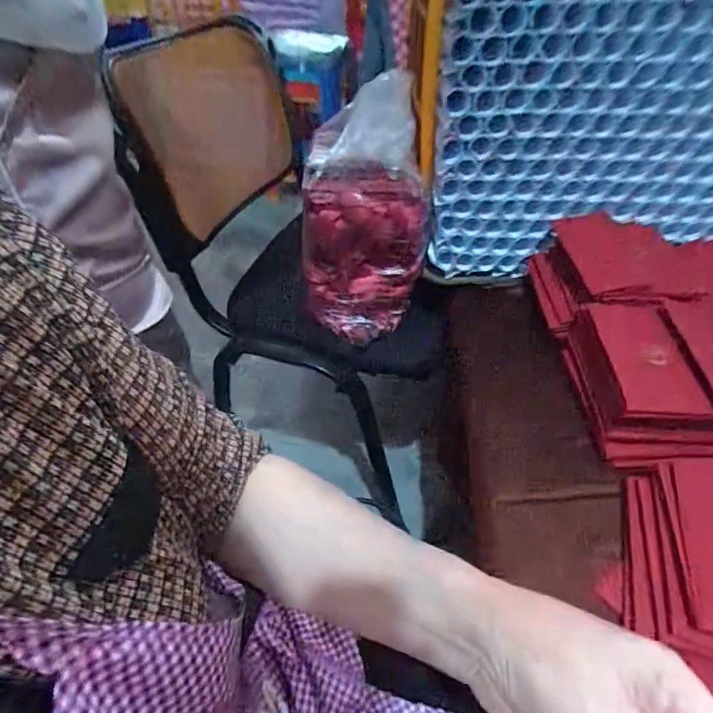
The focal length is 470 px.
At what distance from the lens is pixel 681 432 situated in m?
0.44

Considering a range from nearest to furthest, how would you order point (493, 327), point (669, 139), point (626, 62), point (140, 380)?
1. point (140, 380)
2. point (626, 62)
3. point (669, 139)
4. point (493, 327)

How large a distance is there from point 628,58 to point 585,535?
1.586ft

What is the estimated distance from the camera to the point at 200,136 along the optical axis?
4.417 feet

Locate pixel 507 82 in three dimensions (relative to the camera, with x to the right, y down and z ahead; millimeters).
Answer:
(163, -296, 513)

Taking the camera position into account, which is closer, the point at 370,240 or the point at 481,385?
the point at 370,240

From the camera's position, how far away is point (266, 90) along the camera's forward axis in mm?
1085

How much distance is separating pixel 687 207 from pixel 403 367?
1.363ft

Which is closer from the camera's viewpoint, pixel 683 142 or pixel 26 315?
pixel 26 315

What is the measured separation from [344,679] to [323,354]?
1.382ft

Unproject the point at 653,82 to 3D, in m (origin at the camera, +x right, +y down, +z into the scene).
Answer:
(0.317, -0.293, 0.507)

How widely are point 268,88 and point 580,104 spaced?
2.660ft

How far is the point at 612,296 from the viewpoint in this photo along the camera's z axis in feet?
1.66

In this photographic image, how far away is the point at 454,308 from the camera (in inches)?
27.09

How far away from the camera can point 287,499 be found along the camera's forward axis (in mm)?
314

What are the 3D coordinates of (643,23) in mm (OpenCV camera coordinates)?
(287, -333, 474)

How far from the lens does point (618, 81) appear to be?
19.65 inches

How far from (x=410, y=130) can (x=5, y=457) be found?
59.8 centimetres

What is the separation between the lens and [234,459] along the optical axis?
322 millimetres

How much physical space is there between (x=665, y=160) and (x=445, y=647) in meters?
0.58

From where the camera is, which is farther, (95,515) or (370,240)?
(370,240)

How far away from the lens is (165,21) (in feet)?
6.30

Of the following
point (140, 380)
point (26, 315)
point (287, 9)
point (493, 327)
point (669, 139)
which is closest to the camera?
point (26, 315)
